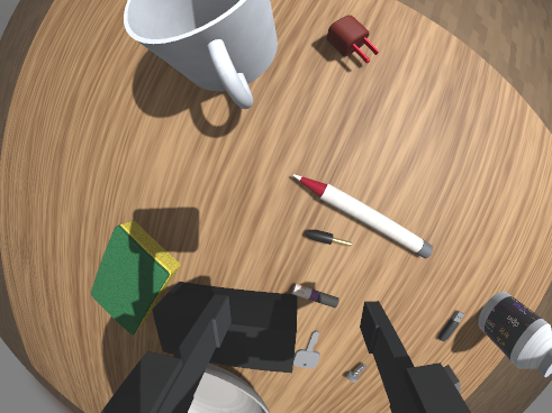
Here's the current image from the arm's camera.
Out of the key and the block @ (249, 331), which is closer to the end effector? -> The block
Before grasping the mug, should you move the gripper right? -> No
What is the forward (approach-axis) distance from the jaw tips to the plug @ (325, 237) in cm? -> 6.1 cm
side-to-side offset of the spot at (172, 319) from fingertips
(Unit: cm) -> Left 10.1 cm
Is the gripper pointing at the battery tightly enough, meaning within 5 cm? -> Yes
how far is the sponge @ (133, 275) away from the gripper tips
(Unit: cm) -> 16.1 cm
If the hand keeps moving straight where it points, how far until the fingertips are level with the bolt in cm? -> 6.5 cm
